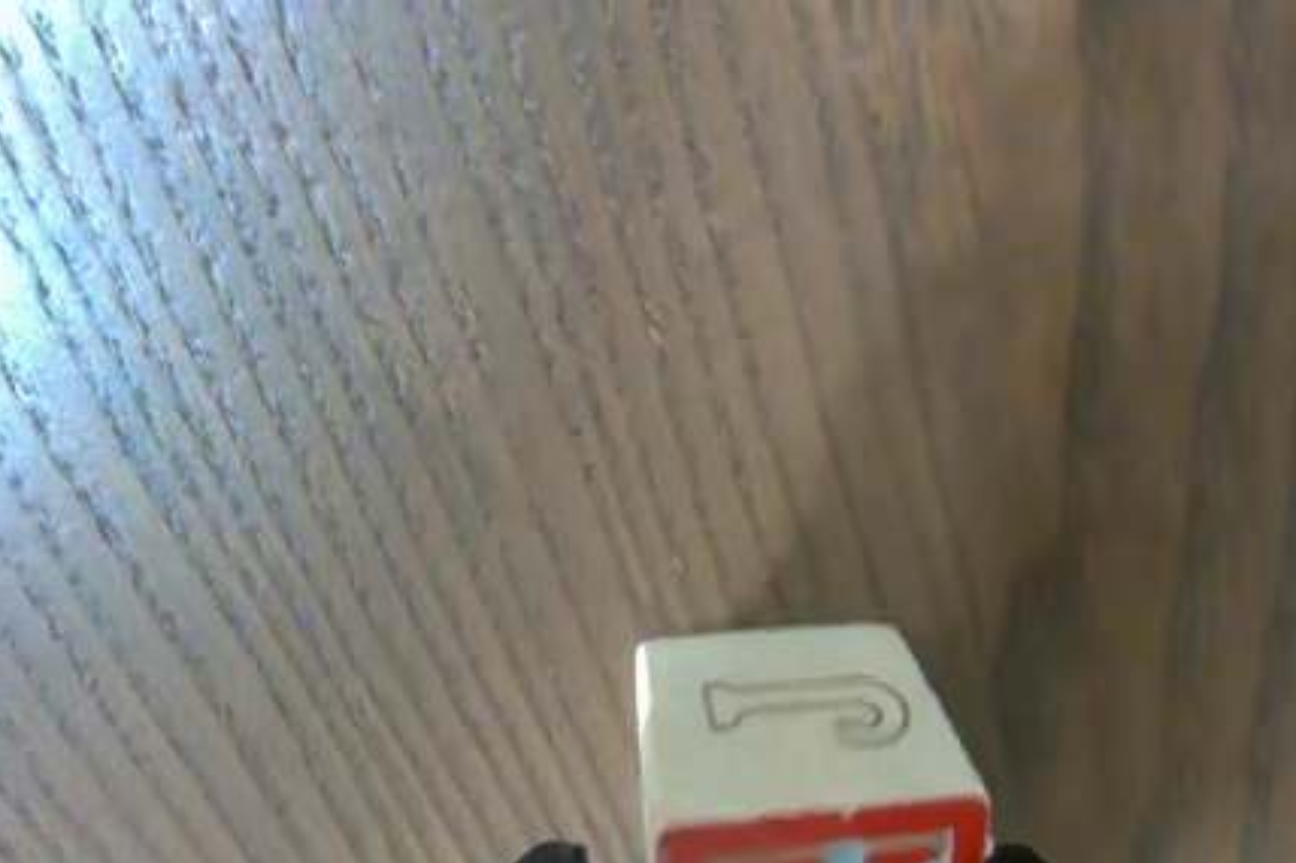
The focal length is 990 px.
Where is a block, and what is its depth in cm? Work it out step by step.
Pixel: (816, 800)
Opposite edges: (652, 852), (988, 812)
Span in the image = √((988 - 652)² + (852 - 812)²) = 338 px
Real span ≈ 3.0 cm
Depth = focal length · real span / span in the image = 990 · 3.0 / 338 = 8.8 cm
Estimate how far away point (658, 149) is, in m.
0.09
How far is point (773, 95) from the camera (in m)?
0.09
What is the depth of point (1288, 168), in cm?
9.7
